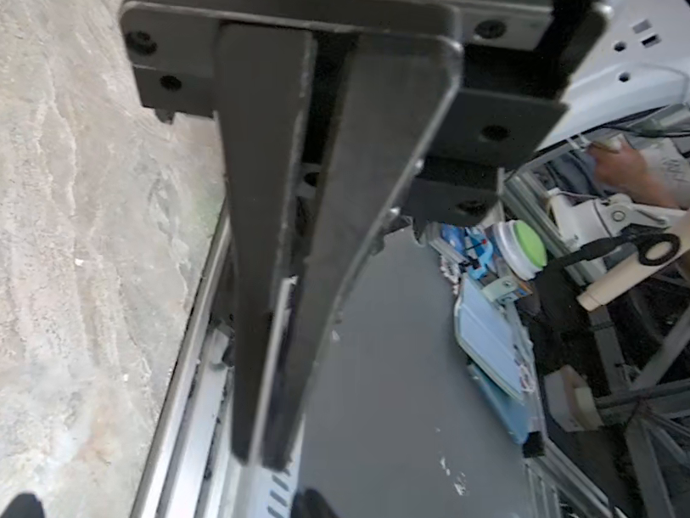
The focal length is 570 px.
### Order the surface at (267, 43) and the surface at (133, 293) by distance to the camera: which is closest?
surface at (267, 43)

### Along the viewing direction, how far away is the surface at (557, 490)? Give it in centimeters. Leave out the unit.
90.3

### How far is the surface at (181, 240) from me, looking through this camera? Give it in centimeters. Leave out the unit.
47.8

### Looking at this photo, what's the depth of the surface at (81, 322)? Give it in centimeters. Leave out the unit.
36.3

